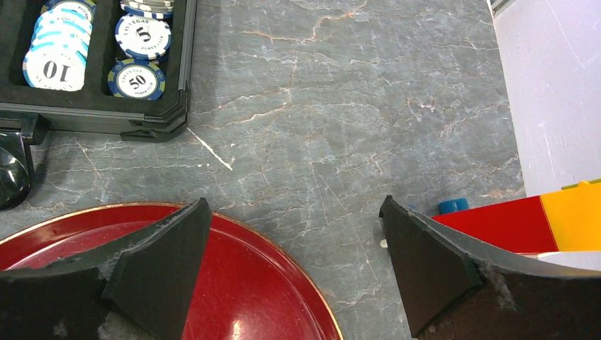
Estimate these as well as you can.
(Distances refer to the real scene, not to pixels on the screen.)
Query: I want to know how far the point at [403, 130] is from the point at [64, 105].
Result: Approx. 30.4 centimetres
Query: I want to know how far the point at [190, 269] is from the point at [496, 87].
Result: Approx. 44.2 centimetres
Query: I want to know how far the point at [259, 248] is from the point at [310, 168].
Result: Approx. 9.1 centimetres
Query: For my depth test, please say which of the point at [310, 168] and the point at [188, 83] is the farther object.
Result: The point at [310, 168]
